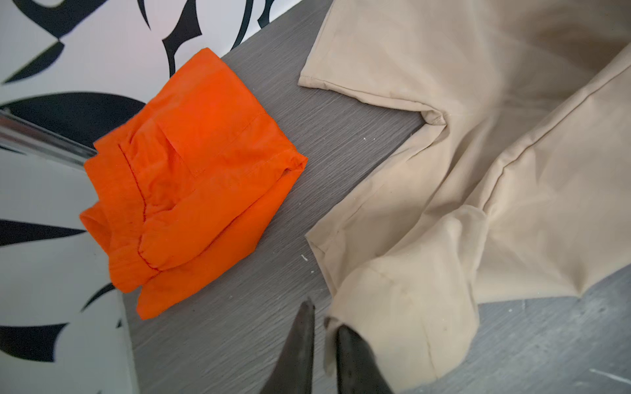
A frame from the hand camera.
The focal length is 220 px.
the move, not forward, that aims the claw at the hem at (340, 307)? Right 0.007 m and up 0.013 m.
